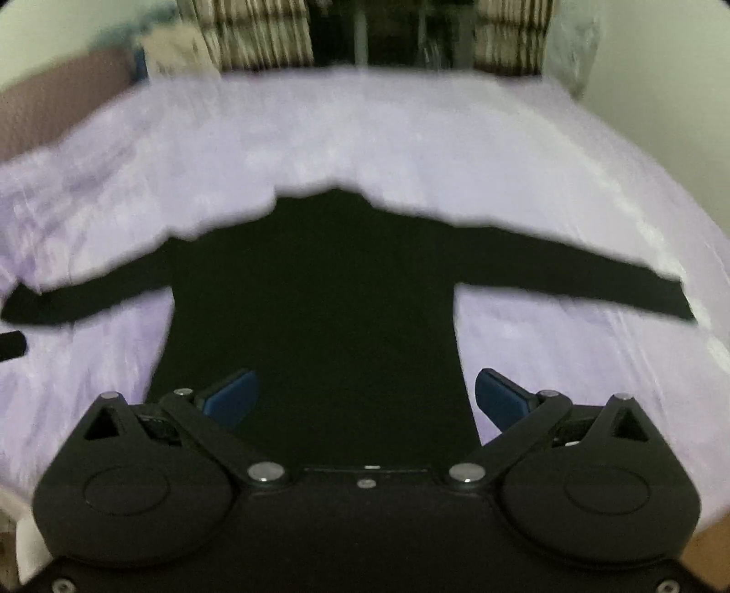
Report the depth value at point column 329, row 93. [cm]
105.4 cm
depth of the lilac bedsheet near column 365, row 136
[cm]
76.2 cm
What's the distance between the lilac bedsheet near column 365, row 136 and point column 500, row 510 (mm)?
829 mm
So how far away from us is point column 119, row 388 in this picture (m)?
0.325 m
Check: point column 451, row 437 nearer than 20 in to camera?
yes
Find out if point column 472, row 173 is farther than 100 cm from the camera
no
